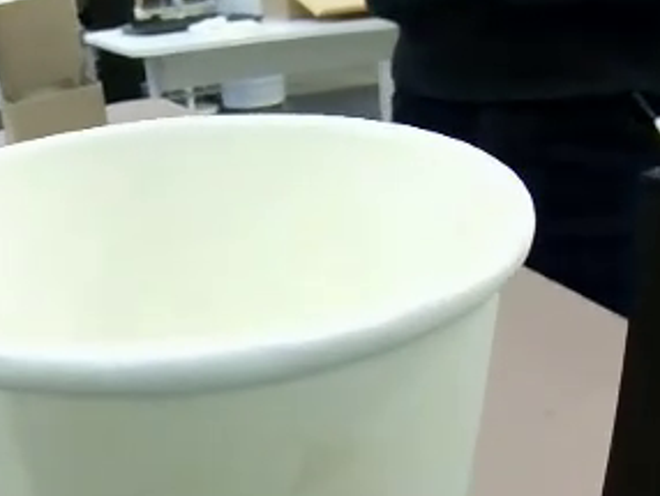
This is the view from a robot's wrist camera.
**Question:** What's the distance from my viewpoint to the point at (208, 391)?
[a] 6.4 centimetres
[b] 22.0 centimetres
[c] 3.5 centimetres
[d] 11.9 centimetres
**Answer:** a

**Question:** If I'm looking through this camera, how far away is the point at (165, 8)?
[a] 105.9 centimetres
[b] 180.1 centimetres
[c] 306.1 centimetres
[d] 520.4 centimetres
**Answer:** d

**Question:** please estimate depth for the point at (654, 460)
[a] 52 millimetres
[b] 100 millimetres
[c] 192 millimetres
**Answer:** c

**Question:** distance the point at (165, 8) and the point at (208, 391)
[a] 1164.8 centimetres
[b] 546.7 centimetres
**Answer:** b

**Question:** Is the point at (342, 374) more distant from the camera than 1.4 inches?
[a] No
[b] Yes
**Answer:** b

